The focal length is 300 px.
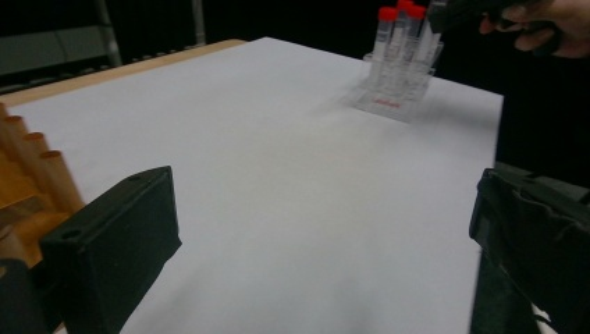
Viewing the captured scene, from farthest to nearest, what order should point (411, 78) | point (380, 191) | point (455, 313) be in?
point (411, 78), point (380, 191), point (455, 313)

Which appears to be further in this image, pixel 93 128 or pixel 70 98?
pixel 70 98

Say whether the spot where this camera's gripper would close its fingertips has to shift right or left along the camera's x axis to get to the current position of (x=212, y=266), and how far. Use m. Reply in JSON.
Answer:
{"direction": "left", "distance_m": 0.065}

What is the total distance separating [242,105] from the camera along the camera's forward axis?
40.7cm

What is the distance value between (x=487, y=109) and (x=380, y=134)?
0.691 feet

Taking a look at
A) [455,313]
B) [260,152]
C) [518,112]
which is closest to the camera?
[455,313]

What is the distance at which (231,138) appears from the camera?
337mm

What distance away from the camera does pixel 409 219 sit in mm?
252

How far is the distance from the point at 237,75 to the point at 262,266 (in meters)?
0.367

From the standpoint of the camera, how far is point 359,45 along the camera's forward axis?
108.4 cm

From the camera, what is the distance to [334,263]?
8.31 inches

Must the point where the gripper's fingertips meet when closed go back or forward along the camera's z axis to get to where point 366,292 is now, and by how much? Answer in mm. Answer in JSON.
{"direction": "forward", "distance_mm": 80}

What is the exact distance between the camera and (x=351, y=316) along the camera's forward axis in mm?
180

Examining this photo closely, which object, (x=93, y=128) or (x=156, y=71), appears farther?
(x=156, y=71)

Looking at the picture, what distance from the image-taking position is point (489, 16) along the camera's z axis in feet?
1.090

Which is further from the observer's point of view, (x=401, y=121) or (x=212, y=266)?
(x=401, y=121)

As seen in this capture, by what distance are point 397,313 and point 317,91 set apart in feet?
1.163

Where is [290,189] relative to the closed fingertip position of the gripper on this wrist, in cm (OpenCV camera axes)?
(-1.4, 1.3, 15.9)

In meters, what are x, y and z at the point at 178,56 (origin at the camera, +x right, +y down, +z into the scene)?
(-0.236, -0.225, 0.610)

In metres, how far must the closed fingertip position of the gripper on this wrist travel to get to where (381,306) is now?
0.116

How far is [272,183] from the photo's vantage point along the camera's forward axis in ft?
0.915

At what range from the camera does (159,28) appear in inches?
89.41

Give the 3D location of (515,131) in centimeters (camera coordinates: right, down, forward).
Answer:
(81.5, -13.4, 110.9)

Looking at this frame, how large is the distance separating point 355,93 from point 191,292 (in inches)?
14.88

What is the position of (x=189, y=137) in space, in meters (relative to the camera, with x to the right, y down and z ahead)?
(-0.116, -0.034, 0.332)

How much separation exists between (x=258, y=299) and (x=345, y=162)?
174mm

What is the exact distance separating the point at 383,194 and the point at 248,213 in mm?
123
